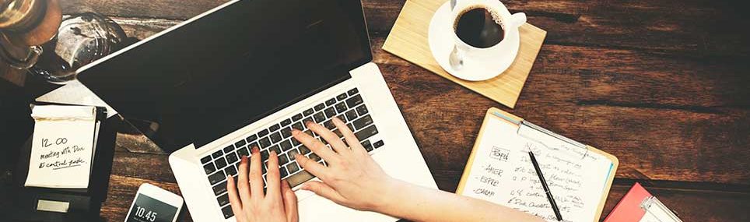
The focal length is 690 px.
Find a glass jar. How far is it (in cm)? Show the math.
Location: (78, 46)
Edges: (33, 73), (114, 22)
Size in pixels = √((114 − 33)² + (73 − 22)²) = 96 px
Real size ≈ 15.1 cm
Depth = focal length × real size ÷ size in pixels = 690 × 15.1 ÷ 96 = 108.5 cm
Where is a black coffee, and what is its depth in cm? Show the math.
Location: (478, 28)
Edges: (456, 19), (502, 37)
Size in pixels = √((502 − 456)² + (37 − 19)²) = 49 px
Real size ≈ 7.3 cm
Depth = focal length × real size ÷ size in pixels = 690 × 7.3 ÷ 49 = 102.8 cm
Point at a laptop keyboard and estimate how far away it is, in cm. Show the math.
Location: (289, 144)
Edges: (208, 178), (367, 110)
Size in pixels = √((367 − 208)² + (178 − 110)²) = 173 px
Real size ≈ 26.2 cm
Depth = focal length × real size ÷ size in pixels = 690 × 26.2 ÷ 173 = 104.5 cm
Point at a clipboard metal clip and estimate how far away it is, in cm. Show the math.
Location: (543, 131)
Edges: (492, 112), (588, 150)
Size in pixels = √((588 − 492)² + (150 − 112)²) = 103 px
Real size ≈ 16.0 cm
Depth = focal length × real size ÷ size in pixels = 690 × 16.0 ÷ 103 = 107.2 cm
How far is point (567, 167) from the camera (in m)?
1.073
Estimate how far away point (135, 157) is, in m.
1.094
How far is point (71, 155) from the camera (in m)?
1.038
